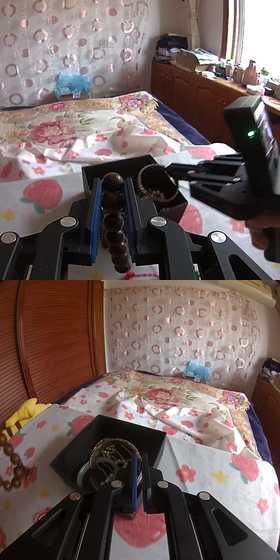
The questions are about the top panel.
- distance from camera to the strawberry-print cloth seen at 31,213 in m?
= 0.27
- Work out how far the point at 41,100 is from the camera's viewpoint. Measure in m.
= 1.85
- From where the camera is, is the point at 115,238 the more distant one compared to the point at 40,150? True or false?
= false
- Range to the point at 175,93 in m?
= 1.99
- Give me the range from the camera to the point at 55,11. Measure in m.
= 1.47
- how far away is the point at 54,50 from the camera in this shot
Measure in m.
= 1.68
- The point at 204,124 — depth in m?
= 1.70
